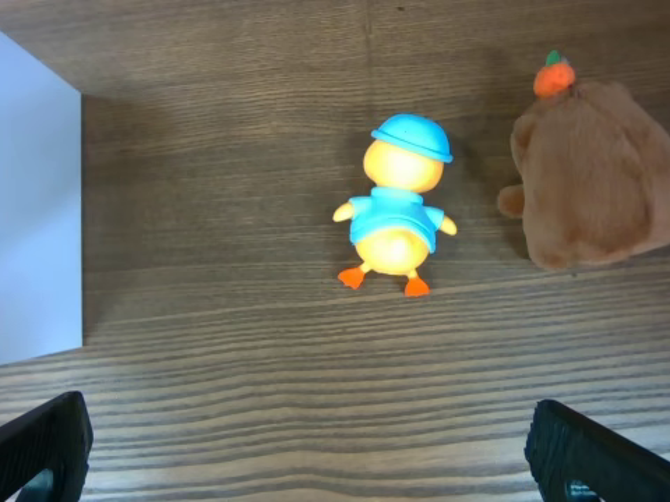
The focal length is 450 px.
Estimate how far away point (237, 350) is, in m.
0.318
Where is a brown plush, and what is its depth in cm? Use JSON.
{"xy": [605, 201], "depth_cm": 24.2}
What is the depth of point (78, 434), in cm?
8.9
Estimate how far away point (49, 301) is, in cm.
28.7
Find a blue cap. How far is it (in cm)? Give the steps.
Position in the image: (409, 131)
Edge pixels: (383, 123), (448, 145)
Apparent size = √((448 − 383)² + (145 − 123)²) = 69 px
True size ≈ 4.3 cm
Distance from the camera = focal length × true size / apparent size = 450 × 4.3 / 69 = 28.0 cm
